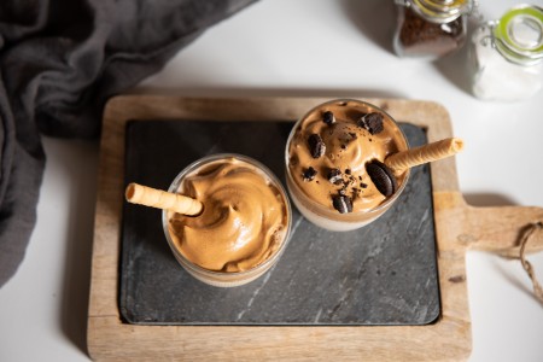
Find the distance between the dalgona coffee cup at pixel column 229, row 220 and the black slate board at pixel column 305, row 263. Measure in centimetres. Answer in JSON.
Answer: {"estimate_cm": 8.1}
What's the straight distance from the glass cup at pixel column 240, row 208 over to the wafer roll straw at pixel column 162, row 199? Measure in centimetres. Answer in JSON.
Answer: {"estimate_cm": 5.9}
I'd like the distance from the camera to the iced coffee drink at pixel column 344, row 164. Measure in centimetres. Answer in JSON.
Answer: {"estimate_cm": 61.7}
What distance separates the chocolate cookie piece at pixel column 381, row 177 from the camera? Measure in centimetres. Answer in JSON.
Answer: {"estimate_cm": 61.5}
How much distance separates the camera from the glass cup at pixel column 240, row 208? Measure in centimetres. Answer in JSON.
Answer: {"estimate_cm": 61.3}
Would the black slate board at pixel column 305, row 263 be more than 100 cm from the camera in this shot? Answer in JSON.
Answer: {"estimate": false}
